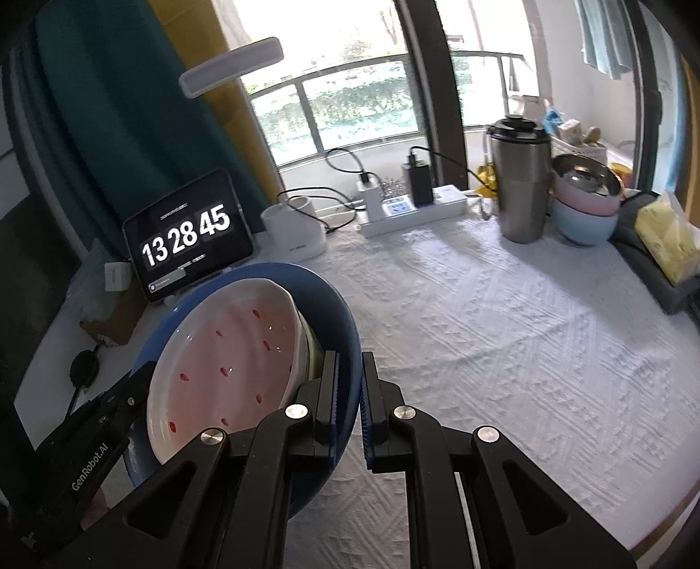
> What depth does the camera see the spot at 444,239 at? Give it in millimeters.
381 millimeters
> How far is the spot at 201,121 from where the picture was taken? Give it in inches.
13.3 inches
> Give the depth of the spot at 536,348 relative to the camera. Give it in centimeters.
21.9 centimeters
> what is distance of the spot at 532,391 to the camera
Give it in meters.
0.190 meters
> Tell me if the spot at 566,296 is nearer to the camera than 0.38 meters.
yep
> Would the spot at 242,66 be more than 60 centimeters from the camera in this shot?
nope
